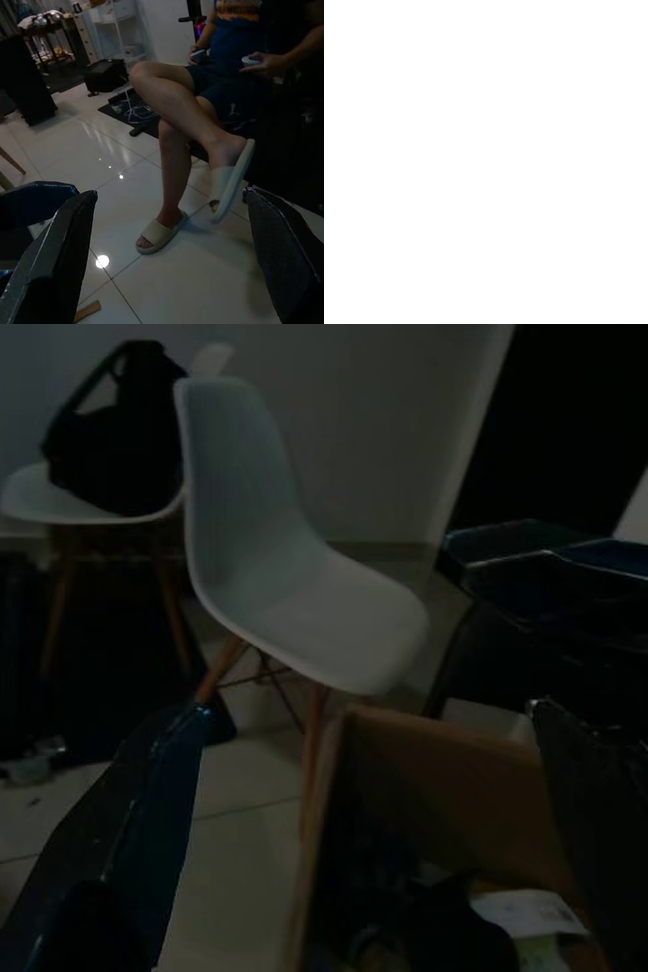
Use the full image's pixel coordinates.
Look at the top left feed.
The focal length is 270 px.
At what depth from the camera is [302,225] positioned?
84 millimetres

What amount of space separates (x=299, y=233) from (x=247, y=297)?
91.5 cm

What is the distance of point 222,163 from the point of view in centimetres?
72.7

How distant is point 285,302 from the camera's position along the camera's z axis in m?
0.081

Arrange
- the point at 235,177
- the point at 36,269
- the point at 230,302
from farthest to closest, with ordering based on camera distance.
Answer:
the point at 230,302
the point at 235,177
the point at 36,269

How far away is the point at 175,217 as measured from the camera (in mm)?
1127

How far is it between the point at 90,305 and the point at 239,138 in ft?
2.520

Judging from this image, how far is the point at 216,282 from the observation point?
0.935 metres

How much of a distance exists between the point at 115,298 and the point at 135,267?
130 millimetres

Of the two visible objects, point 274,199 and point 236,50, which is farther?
point 236,50

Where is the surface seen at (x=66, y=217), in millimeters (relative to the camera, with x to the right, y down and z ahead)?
(-29, 17, 84)

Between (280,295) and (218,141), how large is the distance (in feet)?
2.255

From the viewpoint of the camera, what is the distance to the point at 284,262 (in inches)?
3.22

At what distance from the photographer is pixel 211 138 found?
765mm

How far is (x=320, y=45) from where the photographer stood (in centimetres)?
96.7

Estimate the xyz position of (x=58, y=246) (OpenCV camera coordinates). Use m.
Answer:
(-0.028, 0.022, 0.073)
